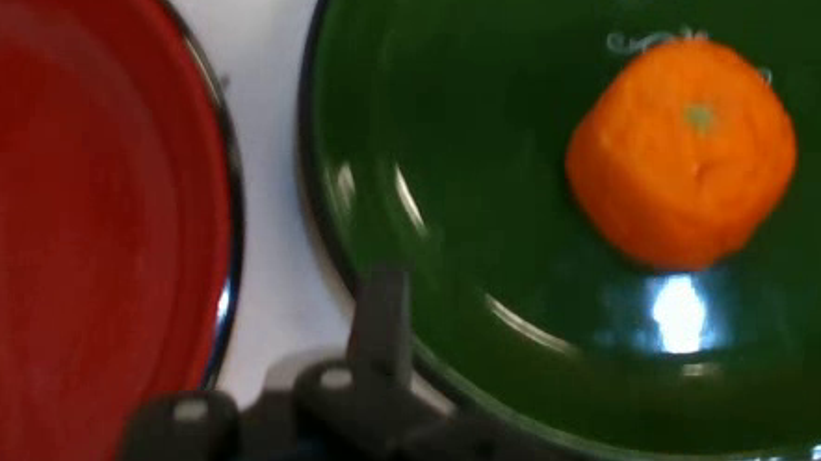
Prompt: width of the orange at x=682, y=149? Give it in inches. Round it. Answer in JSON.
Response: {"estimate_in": 2}

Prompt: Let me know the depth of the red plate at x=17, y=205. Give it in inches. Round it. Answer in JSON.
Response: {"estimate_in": 14}

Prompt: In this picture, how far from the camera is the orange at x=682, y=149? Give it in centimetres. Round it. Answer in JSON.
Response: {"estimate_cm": 31}

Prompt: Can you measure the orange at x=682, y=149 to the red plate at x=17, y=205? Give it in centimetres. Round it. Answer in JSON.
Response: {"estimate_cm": 21}

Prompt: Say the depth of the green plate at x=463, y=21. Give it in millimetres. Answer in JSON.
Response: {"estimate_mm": 376}

